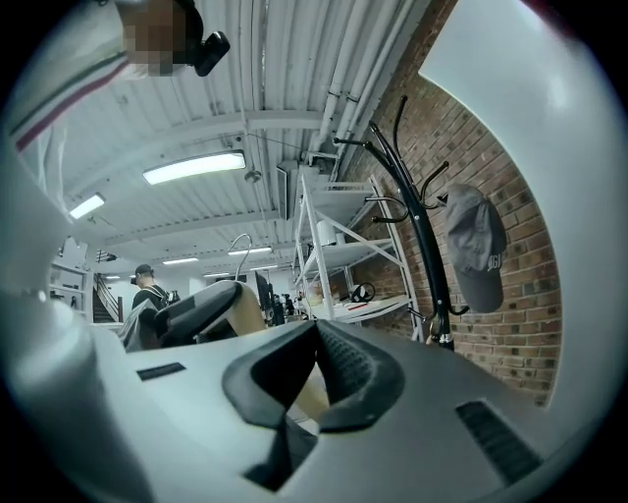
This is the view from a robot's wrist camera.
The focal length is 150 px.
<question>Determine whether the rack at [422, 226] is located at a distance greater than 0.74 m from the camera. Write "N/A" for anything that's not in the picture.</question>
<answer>No.</answer>
